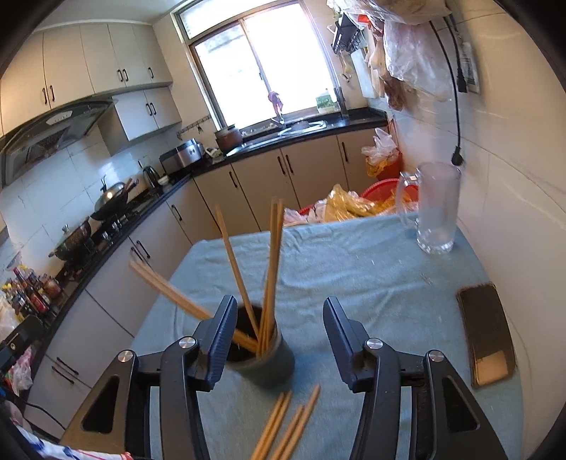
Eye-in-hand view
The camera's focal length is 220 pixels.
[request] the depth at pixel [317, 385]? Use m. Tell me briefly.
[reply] Around 0.24 meters.
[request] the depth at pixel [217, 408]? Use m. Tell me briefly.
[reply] Around 0.24 meters.
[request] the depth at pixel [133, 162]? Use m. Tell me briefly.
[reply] Around 1.54 meters.
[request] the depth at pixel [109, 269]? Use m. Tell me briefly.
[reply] Around 0.84 meters.
